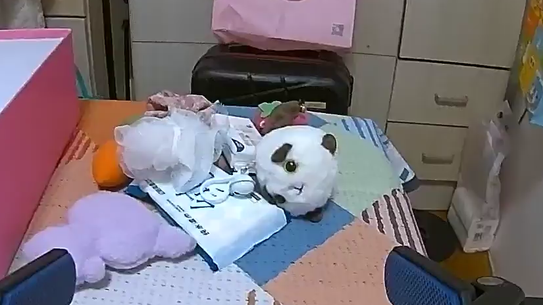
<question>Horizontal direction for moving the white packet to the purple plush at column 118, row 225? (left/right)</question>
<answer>left</answer>
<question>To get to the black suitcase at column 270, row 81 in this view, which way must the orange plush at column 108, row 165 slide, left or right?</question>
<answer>right</answer>
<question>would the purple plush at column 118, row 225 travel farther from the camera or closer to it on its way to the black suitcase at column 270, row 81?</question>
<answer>farther</answer>
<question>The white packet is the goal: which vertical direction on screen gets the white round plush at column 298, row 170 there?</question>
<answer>down</answer>
